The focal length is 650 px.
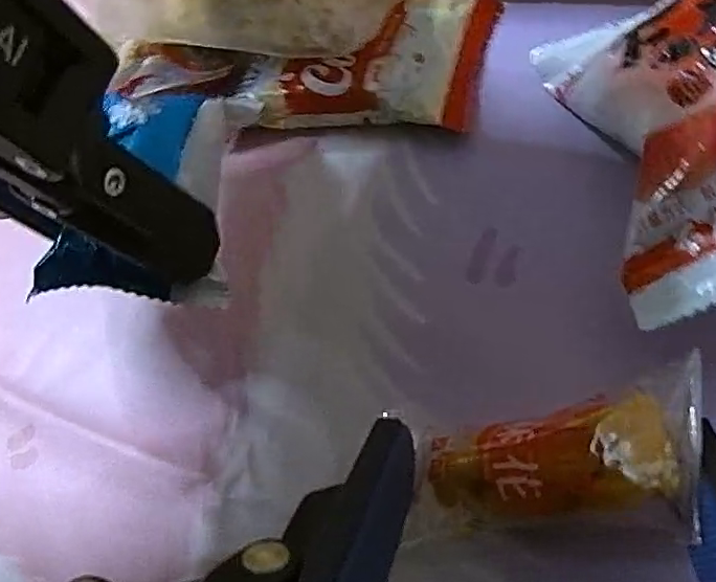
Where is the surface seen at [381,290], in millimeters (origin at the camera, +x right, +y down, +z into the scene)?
(6, 0, 161)

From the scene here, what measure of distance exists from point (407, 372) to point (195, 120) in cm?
7.9

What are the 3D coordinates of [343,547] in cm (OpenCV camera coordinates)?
(-0.3, 3.5, 8.3)

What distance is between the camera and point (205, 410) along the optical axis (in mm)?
160

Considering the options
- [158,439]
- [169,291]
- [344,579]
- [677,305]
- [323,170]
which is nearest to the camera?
[344,579]

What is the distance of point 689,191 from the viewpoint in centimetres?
11.0

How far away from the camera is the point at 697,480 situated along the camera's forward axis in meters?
0.09

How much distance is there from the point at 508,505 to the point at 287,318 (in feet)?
0.26

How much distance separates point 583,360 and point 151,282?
0.10m

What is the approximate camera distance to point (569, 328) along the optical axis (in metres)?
0.14

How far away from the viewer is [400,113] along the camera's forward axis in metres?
0.17

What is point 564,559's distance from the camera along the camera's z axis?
0.382 feet

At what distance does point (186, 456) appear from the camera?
0.15 meters

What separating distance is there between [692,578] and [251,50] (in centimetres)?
17.4

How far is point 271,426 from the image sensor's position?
0.498 ft

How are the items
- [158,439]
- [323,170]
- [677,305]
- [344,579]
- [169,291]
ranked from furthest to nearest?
[323,170] > [158,439] > [169,291] > [677,305] > [344,579]

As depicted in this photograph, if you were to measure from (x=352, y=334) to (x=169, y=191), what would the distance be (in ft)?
0.19

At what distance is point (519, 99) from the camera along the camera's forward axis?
0.18m

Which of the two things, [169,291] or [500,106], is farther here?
[500,106]

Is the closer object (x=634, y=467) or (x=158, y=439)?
(x=634, y=467)

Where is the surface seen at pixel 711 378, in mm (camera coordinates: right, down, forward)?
(76, 20, 123)

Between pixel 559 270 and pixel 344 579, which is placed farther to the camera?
pixel 559 270
